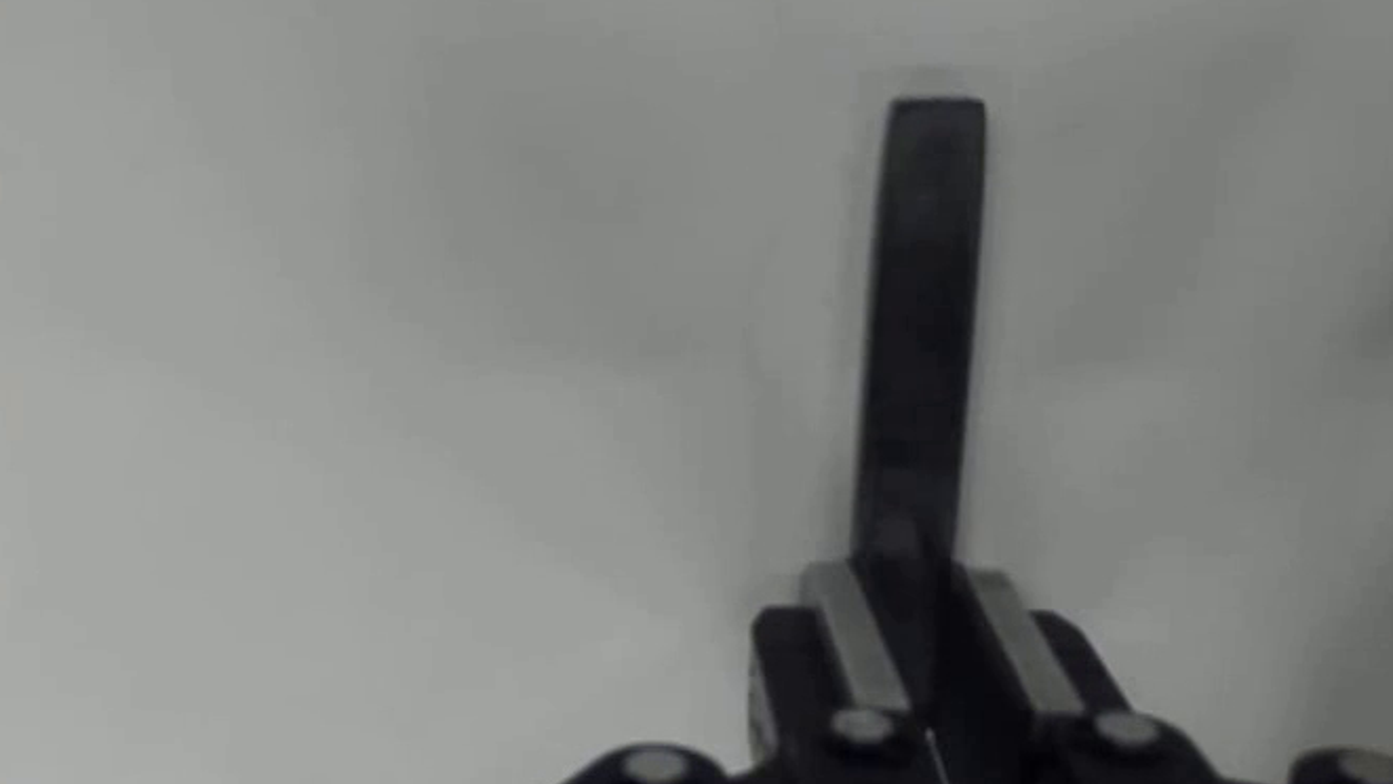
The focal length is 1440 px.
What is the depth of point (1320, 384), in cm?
16.1
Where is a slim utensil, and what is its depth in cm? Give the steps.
Position in the image: (919, 323)
Endpoints: (901, 571), (938, 98)
Apparent size = √((938 - 901)² + (571 - 98)²) = 474 px
Actual size ≈ 5.3 cm
Depth = focal length × actual size / apparent size = 1440 × 5.3 / 474 = 16.1 cm
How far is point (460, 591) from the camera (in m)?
0.170
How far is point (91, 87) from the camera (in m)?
0.152
